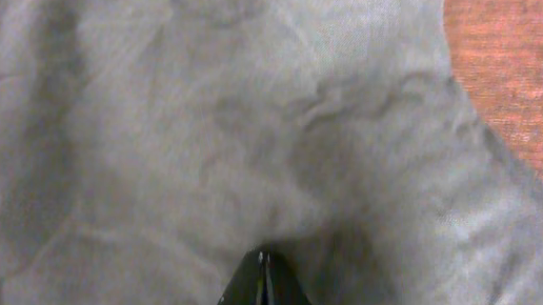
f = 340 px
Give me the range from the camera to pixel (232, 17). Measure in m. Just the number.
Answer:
0.130
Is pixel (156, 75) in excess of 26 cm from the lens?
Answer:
no
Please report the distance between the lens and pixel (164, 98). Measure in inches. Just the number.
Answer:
5.1
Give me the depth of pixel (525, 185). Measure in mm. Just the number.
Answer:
109
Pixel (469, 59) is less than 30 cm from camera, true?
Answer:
yes
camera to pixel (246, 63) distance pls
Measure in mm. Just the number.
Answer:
125
